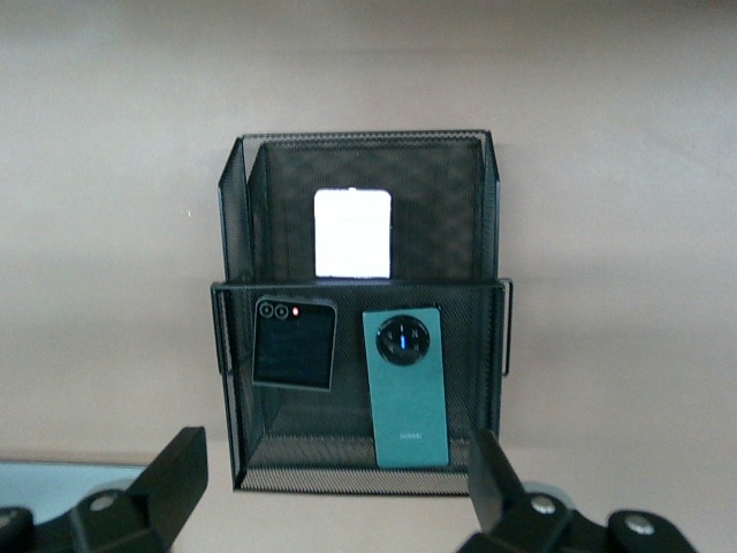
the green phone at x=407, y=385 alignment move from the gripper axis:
Right by 4.5 centimeters, then down by 6.4 centimeters.
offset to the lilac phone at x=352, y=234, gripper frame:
Left by 0.7 centimeters, then up by 6.9 centimeters, then forward by 36.3 centimeters.
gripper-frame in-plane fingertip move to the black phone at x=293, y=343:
Left by 5.8 centimeters, then down by 2.7 centimeters.
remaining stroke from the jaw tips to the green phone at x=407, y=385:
23.2 centimeters.
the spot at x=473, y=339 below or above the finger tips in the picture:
Above.
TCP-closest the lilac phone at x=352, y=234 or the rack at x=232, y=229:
The rack.
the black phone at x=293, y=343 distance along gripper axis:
23.8 centimeters.
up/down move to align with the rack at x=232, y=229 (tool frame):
Up by 7.5 centimeters.
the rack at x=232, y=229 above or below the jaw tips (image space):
Above.
